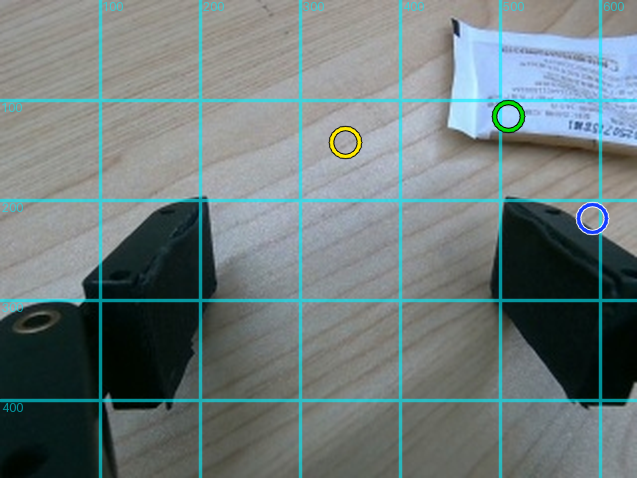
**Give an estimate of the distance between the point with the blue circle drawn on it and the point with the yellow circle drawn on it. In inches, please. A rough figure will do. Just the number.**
3

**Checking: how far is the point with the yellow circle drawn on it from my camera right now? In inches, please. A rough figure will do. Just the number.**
5

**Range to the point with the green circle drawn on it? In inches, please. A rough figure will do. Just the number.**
5

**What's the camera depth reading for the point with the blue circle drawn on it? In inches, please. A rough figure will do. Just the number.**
4

